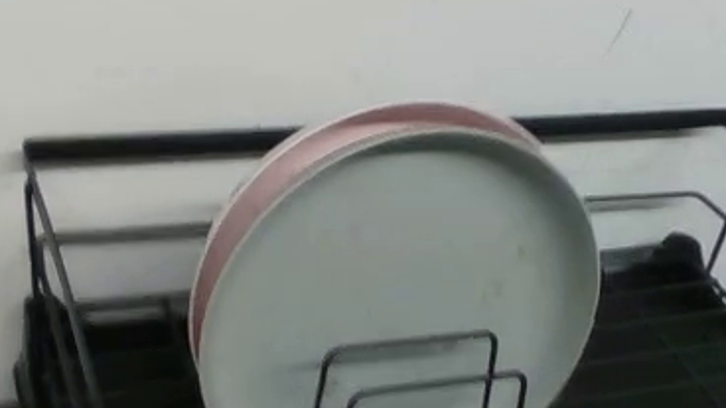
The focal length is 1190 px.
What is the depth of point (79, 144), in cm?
65.6
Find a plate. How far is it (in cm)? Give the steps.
Pixel: (427, 235)
Edge pixels: (200, 375), (597, 251)
Span in pixels = √((597 - 200)² + (375 - 251)²) = 416 px
Real span ≈ 21.2 cm
Distance from the camera = focal length · real span / span in pixels = 1190 · 21.2 / 416 = 60.6 cm
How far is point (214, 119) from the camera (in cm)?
66.9
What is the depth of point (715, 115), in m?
0.756
